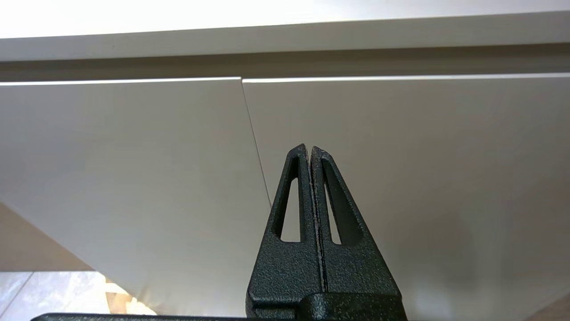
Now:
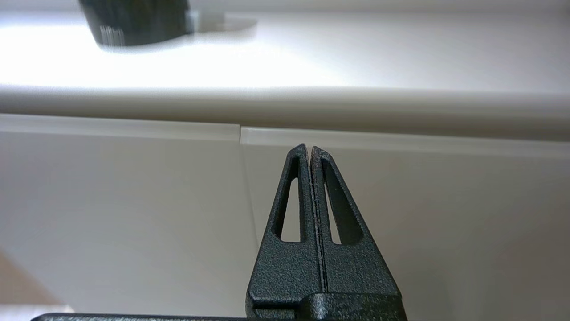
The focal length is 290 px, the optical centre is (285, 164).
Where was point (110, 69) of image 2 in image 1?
[82, 13]
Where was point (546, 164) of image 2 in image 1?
out of view
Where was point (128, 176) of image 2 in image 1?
[121, 135]
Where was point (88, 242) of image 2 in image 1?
[96, 205]
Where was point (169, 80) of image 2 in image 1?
[148, 20]
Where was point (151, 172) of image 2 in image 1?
[144, 129]
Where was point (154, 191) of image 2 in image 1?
[150, 149]
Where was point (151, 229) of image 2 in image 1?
[155, 189]
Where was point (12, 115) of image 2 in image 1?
out of view
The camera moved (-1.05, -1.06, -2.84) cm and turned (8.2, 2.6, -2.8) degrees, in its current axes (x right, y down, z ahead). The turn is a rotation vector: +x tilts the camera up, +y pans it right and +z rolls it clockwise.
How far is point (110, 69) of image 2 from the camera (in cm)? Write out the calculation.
Same point in image 1: (82, 13)
Lens distortion: small
Without the rotation = (82, 13) rotated by (-8.2, -2.6, 2.8) degrees = (82, 49)
Parallax in x = 82 - 110 = -28 px
Pixels from centre = 82 - 285 = -203 px
Depth = (focal length * move right - pixels from centre * move ahead) / parallax = (290 * (-1.05) - (-203) * (-2.84)) / (-28) = (-304.5 - 576.52) / (-28) = -881.02 / (-28) = 31.5 cm
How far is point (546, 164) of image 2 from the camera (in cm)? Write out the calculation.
Same point in image 1: out of view, so can't triangulate
Depth by eye ~ 26.7 cm
